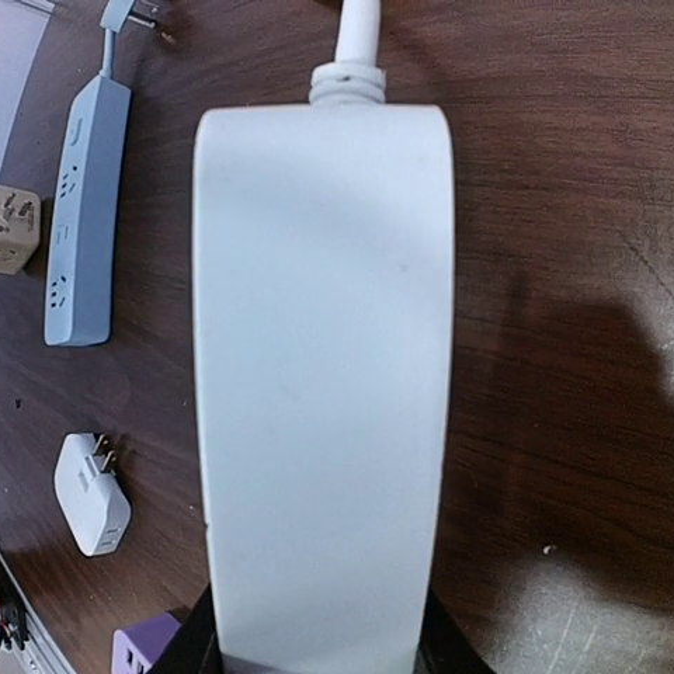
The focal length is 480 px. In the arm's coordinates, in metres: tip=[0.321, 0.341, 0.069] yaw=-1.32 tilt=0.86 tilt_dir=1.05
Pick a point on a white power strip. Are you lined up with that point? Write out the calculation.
White power strip: at (83, 225)
Where the gripper would land if lowered straight down: (427, 532)
Gap right in the image ~ -0.183 m
Gap up in the image ~ 0.140 m
Image right, in the arm's axes = (cos(yaw), sin(yaw)) = (cos(-1.32), sin(-1.32)) = (0.248, -0.969)
Image up, in the arm's axes = (-sin(yaw), cos(yaw)) = (0.969, 0.248)
Move = gap right * image right + gap up * image up = -0.183 * (0.248, -0.969) + 0.140 * (0.969, 0.248) = (0.090, 0.212) m
Target = tip + move = (0.321, 0.341) + (0.090, 0.212) = (0.411, 0.553) m
Distance to move = sqrt(0.090**2 + 0.212**2) = 0.230 m
Lined up (within 0.02 m)? 0.230 >= 0.02, so no
